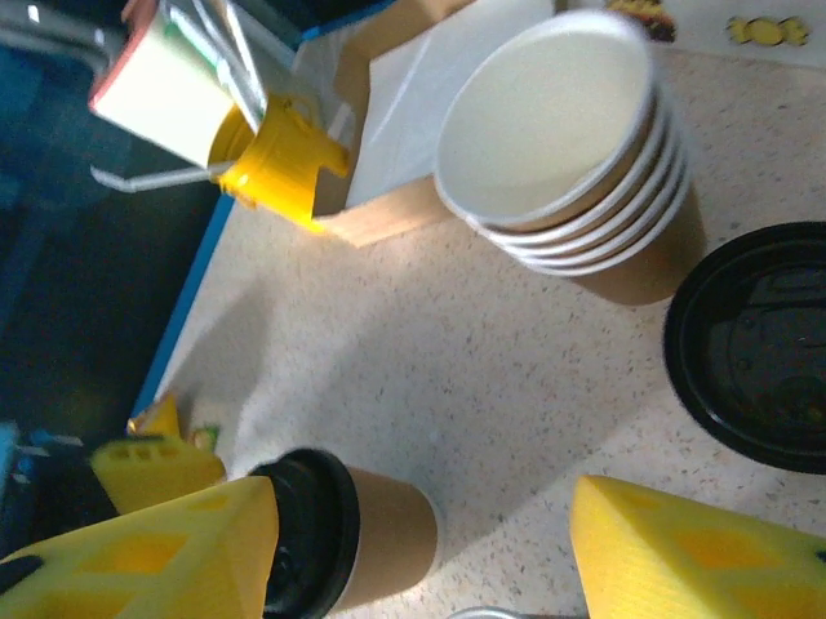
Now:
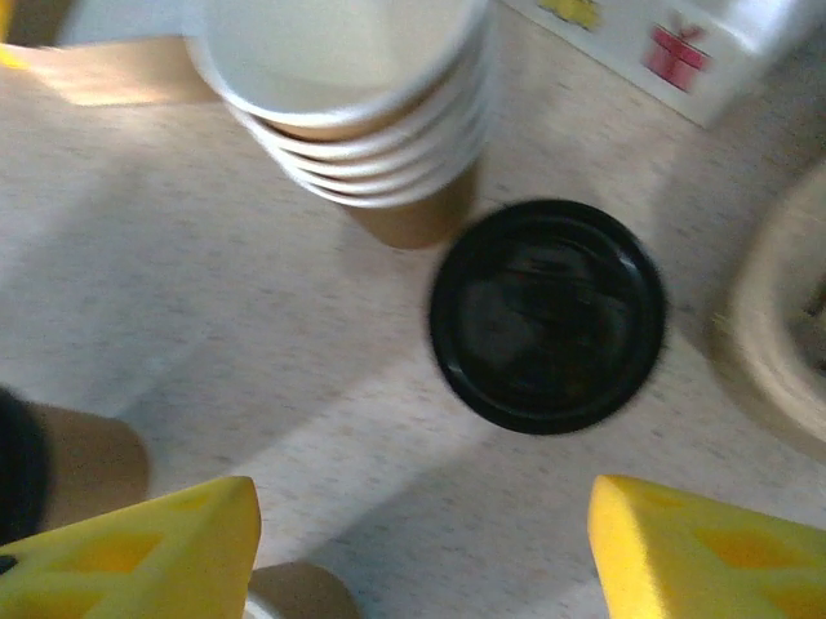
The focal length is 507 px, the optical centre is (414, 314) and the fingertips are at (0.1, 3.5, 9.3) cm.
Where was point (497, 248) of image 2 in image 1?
[731, 286]
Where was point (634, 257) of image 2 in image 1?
out of view
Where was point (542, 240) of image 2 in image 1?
[781, 267]
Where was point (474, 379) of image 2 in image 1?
[733, 421]
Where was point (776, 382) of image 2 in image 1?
out of view
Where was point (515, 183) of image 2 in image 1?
[748, 217]
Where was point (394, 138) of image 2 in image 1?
[597, 213]
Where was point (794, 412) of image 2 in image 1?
out of view
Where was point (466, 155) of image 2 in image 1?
[670, 208]
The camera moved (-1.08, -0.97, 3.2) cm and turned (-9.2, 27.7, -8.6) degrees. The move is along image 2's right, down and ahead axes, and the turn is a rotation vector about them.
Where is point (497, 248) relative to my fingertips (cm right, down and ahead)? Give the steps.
Same point in image 1: (731, 286)
Lens distortion: small, but the shift is too small to rely on once the turn is undone
Depth ≈ 21.4 cm
Right of the camera = (x − centre x) × depth / focal length = (497 − 414) × 21.4 / 507 = 3.5 cm
Down from the camera = (y − centre y) × depth / focal length = (248 − 314) × 21.4 / 507 = -2.8 cm
Offset = (right, down, depth) − fingertips = (3.5, -2.8, 21.4) − (0.1, 3.5, 9.3) = (3.4, -6.3, 12.1) cm
Between the fingers? no
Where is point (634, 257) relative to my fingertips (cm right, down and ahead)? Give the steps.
Same point in image 1: out of view, so can't triangulate
Depth ≈ 19.5 cm
Right of the camera = (x − centre x) × depth / focal length = (634 − 414) × 19.5 / 507 = 8.5 cm
Down from the camera = (y − centre y) × depth / focal length = (257 − 314) × 19.5 / 507 = -2.2 cm
Offset = (right, down, depth) − fingertips = (8.5, -2.2, 19.5) − (0.1, 3.5, 9.3) = (8.4, -5.7, 10.2) cm
Between the fingers? no
